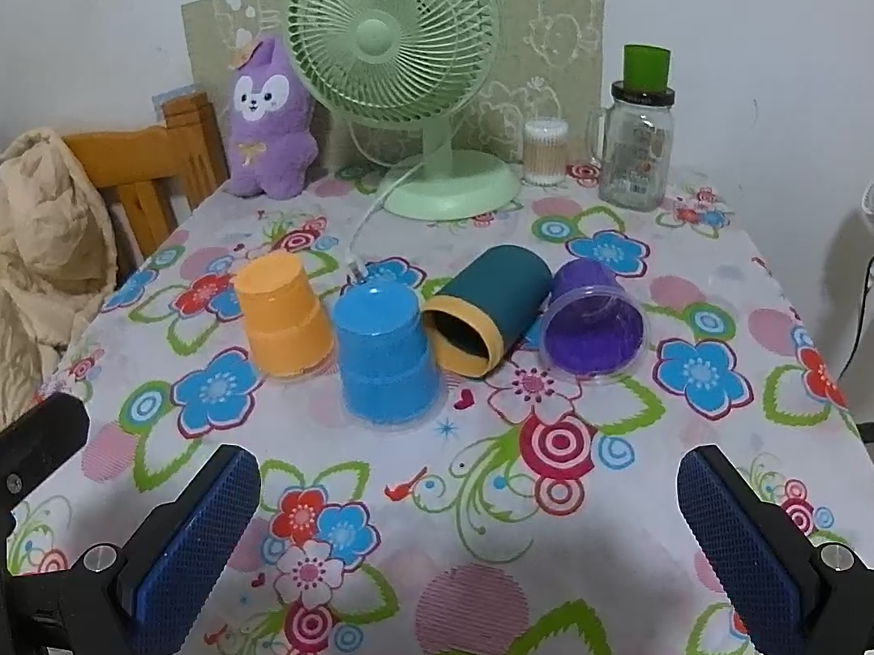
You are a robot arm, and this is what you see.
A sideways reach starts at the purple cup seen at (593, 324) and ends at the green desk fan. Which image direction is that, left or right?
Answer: Left.
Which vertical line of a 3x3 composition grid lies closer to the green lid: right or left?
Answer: Right.
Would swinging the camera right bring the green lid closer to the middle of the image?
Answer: Yes.
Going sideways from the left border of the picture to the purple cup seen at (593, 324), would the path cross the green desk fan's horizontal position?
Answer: Yes.
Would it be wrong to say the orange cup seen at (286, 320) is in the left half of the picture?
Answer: No.
